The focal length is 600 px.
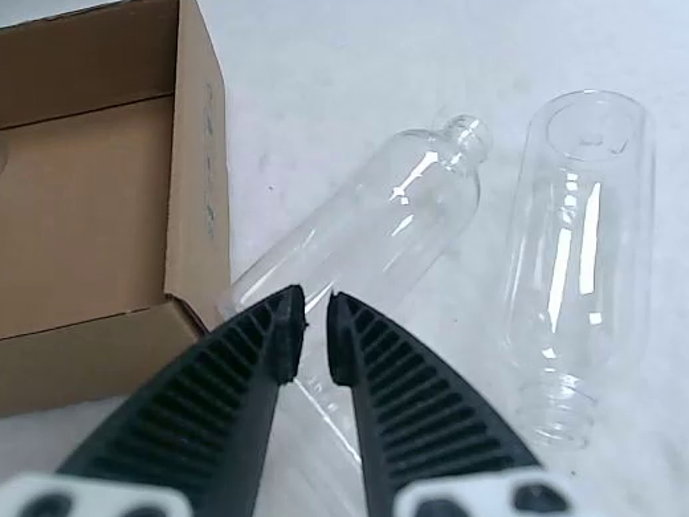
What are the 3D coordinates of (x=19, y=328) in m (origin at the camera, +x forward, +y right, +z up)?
(0.233, -0.126, -0.027)

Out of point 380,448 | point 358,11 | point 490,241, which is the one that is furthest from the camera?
point 358,11

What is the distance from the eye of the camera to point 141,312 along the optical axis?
16.4 centimetres

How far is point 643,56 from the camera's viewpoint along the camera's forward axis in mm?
287

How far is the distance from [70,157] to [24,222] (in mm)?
41

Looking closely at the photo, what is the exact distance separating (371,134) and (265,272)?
0.287ft

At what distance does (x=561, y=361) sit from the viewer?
202mm

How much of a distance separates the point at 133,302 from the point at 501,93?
0.191 meters

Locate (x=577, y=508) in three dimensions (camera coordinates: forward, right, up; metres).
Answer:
(0.075, 0.028, -0.031)

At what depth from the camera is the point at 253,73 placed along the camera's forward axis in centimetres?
31.4

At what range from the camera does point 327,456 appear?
0.191 m

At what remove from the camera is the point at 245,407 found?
0.102m

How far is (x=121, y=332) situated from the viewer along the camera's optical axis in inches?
6.78

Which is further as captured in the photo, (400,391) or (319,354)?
(319,354)

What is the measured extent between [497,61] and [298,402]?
0.652 feet

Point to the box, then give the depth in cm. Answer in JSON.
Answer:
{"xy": [191, 158], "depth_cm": 21.4}

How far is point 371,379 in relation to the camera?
109 mm

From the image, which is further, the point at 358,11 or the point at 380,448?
the point at 358,11
